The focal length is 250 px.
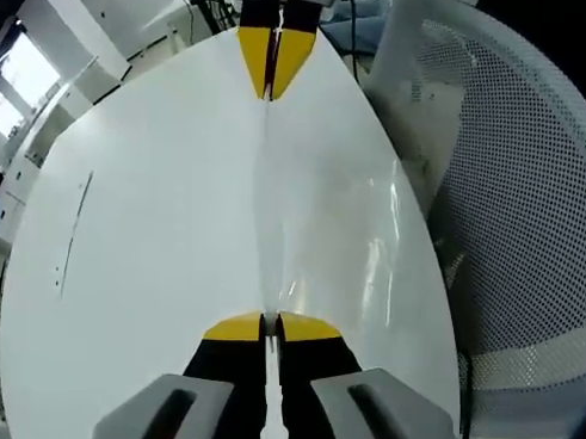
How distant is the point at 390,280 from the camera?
0.213m

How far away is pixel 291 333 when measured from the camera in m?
0.095

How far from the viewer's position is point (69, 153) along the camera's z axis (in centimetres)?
58.4

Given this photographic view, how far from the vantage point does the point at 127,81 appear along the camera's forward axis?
2.757 meters

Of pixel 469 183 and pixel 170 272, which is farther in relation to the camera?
pixel 170 272

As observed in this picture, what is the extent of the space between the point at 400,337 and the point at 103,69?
4188mm

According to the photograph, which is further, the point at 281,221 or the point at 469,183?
the point at 281,221

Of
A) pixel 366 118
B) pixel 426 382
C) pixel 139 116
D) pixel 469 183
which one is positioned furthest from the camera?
pixel 139 116

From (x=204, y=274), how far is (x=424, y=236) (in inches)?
9.06

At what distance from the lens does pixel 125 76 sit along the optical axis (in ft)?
9.578

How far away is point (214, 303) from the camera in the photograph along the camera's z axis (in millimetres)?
247

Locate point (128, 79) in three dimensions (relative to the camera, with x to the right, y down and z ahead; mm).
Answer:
(-2459, -2092, 2801)

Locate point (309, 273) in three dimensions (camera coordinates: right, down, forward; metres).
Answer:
(0.016, 0.051, 0.237)

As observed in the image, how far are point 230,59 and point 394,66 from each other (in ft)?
1.274

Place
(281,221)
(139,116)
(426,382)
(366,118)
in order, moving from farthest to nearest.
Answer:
(139,116)
(366,118)
(281,221)
(426,382)

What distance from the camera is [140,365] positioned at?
0.230 m

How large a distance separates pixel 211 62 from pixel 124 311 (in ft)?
1.819

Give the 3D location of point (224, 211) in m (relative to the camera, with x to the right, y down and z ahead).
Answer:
(-0.081, -0.009, 0.294)

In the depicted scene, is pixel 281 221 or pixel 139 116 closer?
pixel 281 221

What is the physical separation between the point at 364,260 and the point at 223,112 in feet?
1.050

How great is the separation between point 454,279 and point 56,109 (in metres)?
3.175

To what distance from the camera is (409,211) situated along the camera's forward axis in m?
0.233

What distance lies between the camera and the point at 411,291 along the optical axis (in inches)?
7.99
